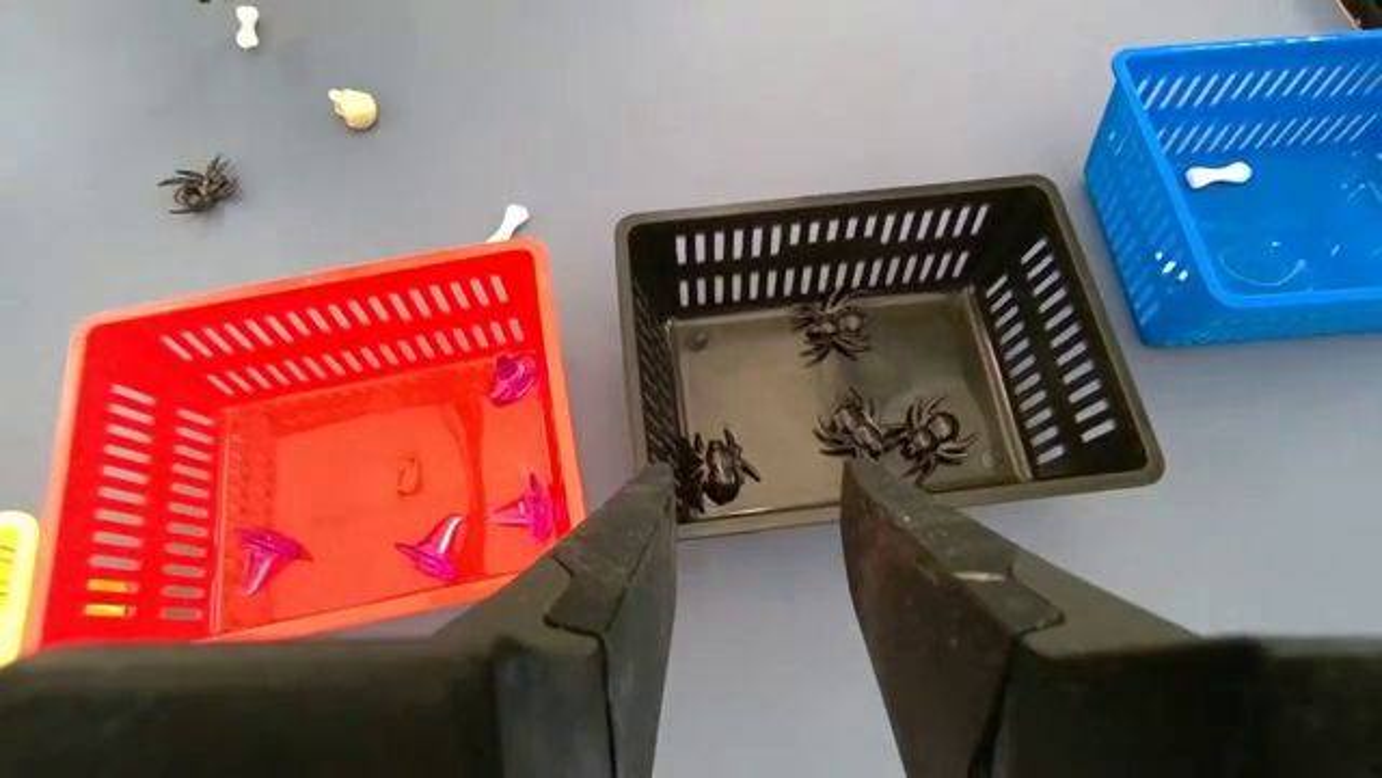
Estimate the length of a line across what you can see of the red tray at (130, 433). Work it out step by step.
Physical size ≈ 15.3 cm
Opposite edges: (47, 498), (569, 410)
Size in the image = √((569 - 47)² + (498 - 410)²) = 529 px
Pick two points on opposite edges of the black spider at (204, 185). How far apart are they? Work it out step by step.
Physical size ≈ 2.8 cm
Opposite edges: (171, 197), (234, 176)
Size in the image = √((234 - 171)² + (197 - 176)²) = 66 px
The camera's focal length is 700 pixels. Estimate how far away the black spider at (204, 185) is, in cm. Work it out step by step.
Distance from the camera = focal length × physical size / size in the image = 700 × 2.8 / 66 = 29.7 cm
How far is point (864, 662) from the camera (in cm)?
23.6
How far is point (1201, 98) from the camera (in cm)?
28.1
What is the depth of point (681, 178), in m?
0.312
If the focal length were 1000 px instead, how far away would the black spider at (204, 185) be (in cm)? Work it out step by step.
Distance from the camera = focal length × physical size / size in the image = 1000 × 2.8 / 66 = 42.4 cm
